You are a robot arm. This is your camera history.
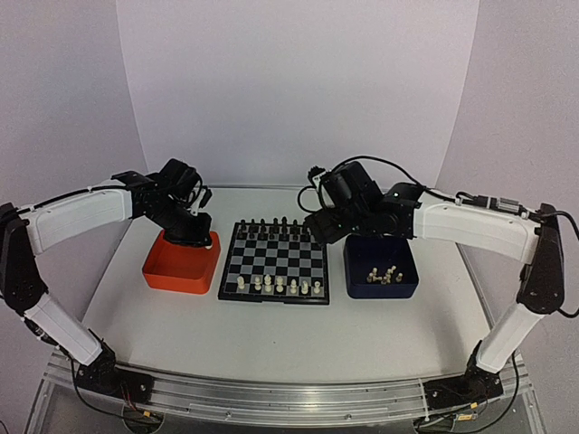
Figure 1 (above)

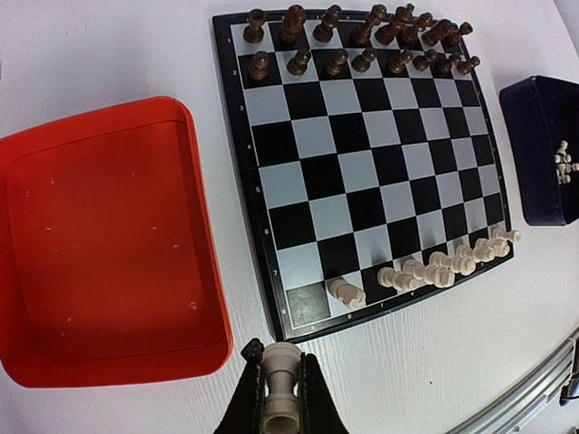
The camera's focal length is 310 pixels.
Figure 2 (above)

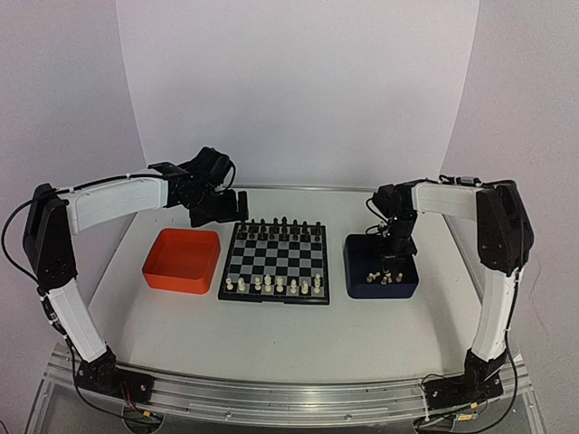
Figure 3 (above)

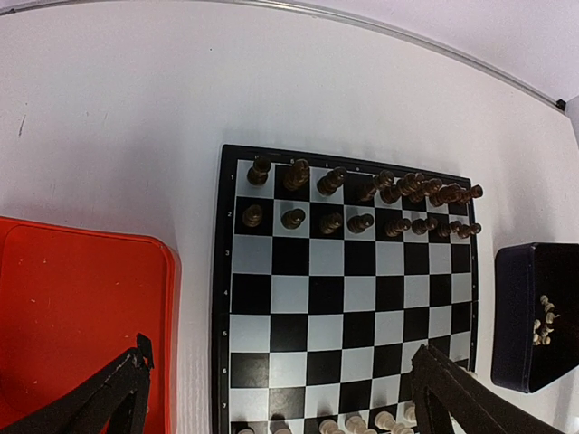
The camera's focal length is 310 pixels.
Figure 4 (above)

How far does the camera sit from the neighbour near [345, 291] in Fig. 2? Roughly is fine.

0.21 m.

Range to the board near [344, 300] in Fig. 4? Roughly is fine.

0.25 m.

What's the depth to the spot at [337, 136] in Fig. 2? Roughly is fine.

0.24 m.

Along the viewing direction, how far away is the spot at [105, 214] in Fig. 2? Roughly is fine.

0.22 m.

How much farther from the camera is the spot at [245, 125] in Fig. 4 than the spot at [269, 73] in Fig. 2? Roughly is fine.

0.05 m.

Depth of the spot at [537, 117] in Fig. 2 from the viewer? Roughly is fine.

0.26 m.

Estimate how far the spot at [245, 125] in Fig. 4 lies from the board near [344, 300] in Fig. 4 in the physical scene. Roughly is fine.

0.18 m.

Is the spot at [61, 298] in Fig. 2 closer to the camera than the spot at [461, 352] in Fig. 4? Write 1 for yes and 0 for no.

1

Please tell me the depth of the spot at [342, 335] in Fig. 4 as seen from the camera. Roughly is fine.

0.25 m.

